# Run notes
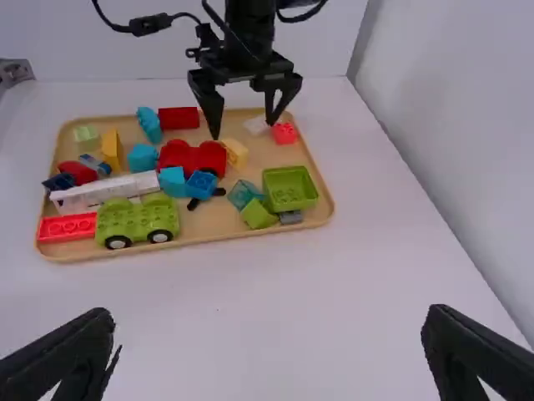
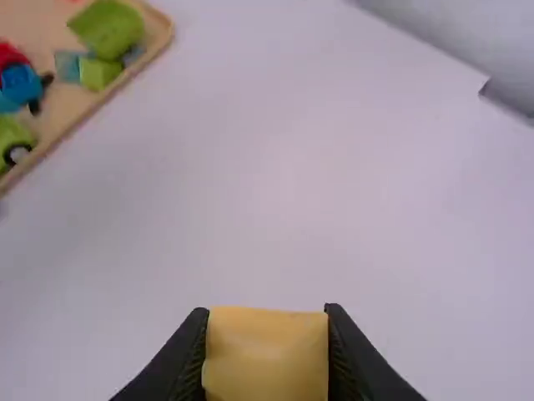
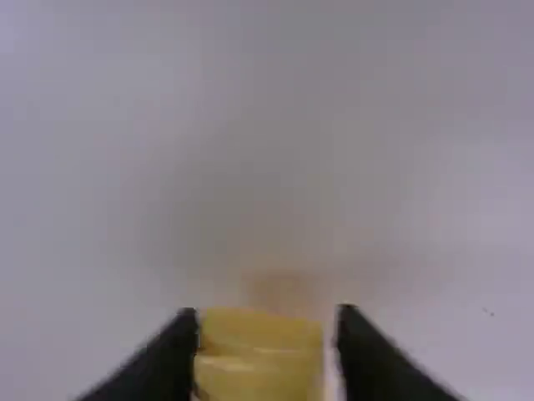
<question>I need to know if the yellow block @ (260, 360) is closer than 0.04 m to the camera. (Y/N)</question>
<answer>N</answer>
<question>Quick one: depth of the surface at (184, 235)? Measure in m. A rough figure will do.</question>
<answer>Approx. 0.10 m</answer>
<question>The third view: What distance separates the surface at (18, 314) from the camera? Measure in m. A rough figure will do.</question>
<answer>Approx. 0.12 m</answer>
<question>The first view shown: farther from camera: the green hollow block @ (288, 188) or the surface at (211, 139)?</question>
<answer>The surface at (211, 139)</answer>
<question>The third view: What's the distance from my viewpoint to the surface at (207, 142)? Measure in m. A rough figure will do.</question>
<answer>Approx. 0.09 m</answer>
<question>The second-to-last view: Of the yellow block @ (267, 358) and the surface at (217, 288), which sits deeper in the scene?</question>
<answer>The surface at (217, 288)</answer>
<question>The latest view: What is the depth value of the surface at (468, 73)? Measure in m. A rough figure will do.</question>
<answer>Approx. 0.08 m</answer>
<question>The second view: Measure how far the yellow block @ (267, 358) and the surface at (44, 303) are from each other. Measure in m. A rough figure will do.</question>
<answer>Approx. 0.31 m</answer>
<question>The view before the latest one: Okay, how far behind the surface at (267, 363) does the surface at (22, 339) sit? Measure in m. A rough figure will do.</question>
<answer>Approx. 0.21 m</answer>
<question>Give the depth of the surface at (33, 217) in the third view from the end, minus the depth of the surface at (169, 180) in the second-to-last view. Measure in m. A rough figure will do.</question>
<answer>0.07 m</answer>
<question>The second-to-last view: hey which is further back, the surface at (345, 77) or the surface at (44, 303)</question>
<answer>The surface at (345, 77)</answer>
